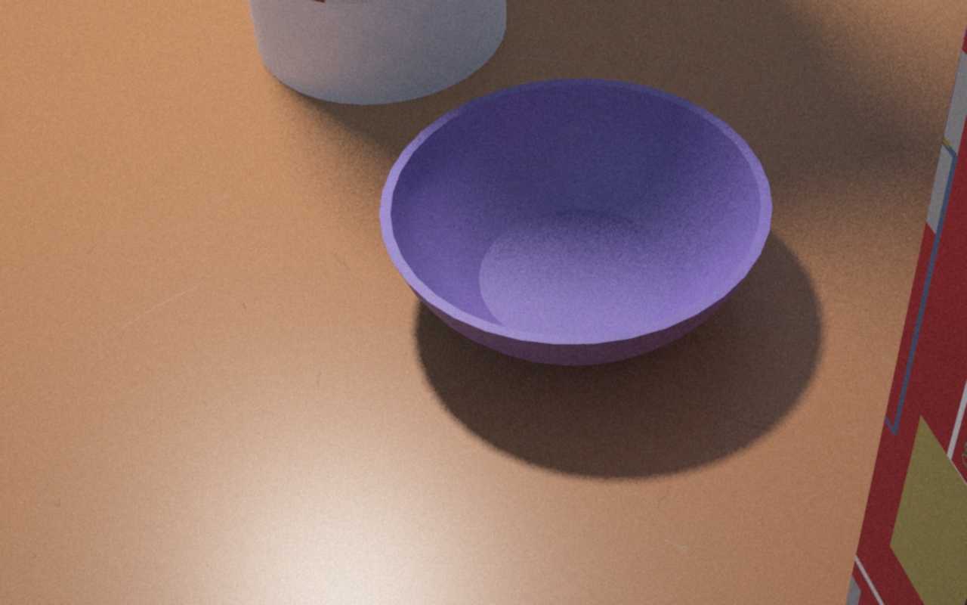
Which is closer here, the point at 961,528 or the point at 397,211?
the point at 961,528

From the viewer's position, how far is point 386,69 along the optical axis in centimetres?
48.3

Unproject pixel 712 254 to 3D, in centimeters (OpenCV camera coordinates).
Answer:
(6.4, -1.3, 41.8)

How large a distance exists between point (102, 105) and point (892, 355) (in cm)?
27.1

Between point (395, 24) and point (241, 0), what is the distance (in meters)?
0.093

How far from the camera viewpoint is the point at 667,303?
416 millimetres

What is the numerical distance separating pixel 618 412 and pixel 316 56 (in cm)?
16.6

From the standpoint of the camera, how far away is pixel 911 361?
0.799 feet

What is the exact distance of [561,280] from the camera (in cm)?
42.6

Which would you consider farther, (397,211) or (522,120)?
(522,120)

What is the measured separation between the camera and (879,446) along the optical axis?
0.871 ft

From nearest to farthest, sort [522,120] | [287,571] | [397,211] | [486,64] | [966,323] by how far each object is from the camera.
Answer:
[966,323] < [287,571] < [397,211] < [522,120] < [486,64]

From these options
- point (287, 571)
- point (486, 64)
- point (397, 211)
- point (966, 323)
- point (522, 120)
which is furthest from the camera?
point (486, 64)

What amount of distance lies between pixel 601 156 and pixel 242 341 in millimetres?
120

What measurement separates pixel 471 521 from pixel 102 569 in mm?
93

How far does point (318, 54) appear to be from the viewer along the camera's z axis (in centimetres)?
48.2

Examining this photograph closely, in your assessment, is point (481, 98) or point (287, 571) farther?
point (481, 98)

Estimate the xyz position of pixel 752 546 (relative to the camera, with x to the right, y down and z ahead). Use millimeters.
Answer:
(66, 60, 364)

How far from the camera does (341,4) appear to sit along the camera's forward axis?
465 mm

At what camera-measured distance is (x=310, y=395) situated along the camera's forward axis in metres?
0.407

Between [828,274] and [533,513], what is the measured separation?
0.117m

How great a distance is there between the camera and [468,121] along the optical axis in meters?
0.436

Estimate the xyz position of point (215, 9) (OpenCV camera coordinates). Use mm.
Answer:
(-97, -106, 536)
